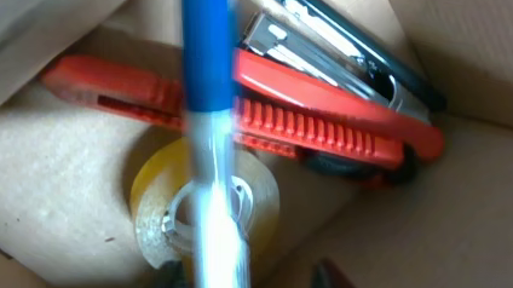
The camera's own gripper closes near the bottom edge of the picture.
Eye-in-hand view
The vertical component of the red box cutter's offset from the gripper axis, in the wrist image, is 0.7in up.
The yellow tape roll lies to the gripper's left.
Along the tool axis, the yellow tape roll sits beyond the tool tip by 1.9in.
